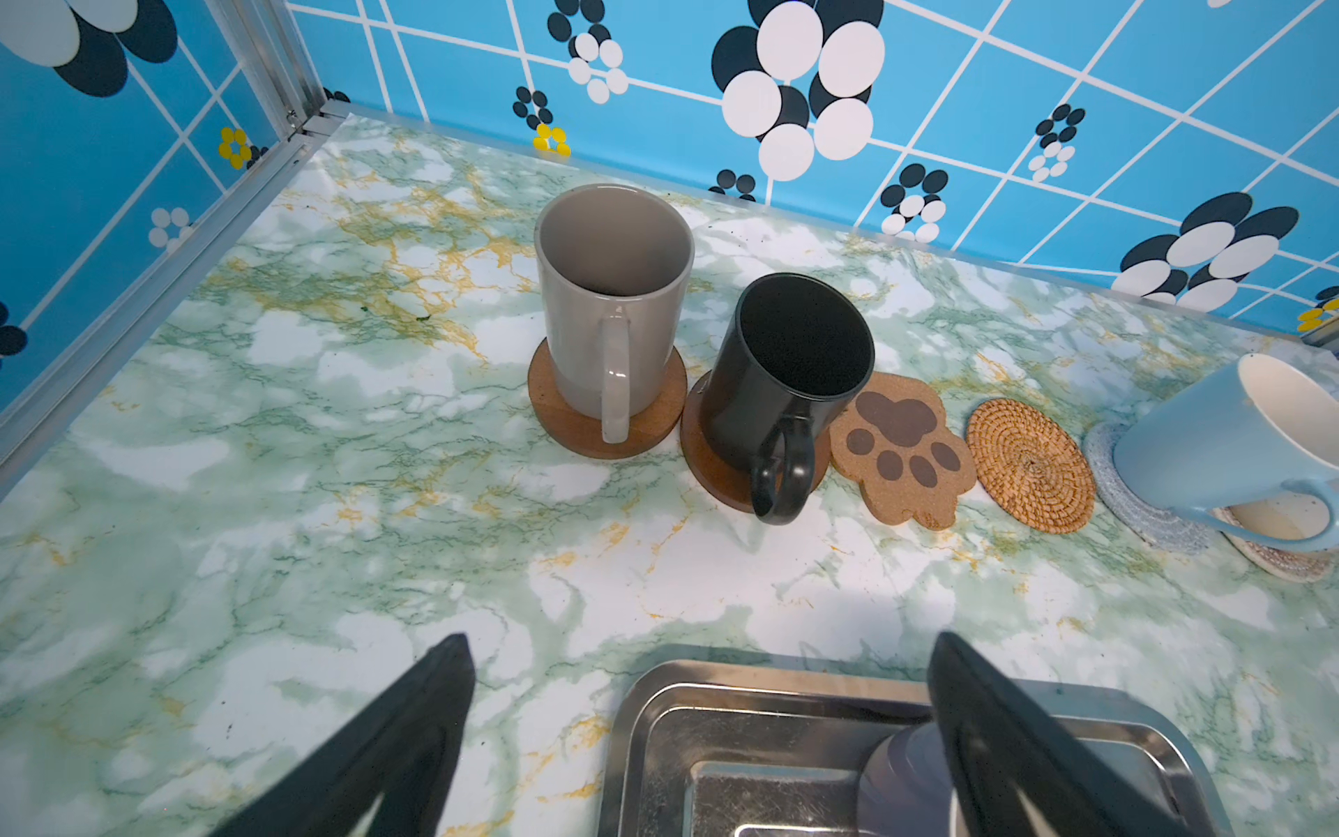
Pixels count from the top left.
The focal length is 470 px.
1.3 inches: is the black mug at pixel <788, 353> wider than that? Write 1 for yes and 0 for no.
1
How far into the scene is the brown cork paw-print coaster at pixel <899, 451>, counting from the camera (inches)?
13.9 inches
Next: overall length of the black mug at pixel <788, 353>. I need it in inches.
4.7 inches
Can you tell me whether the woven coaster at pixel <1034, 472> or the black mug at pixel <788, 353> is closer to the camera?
the black mug
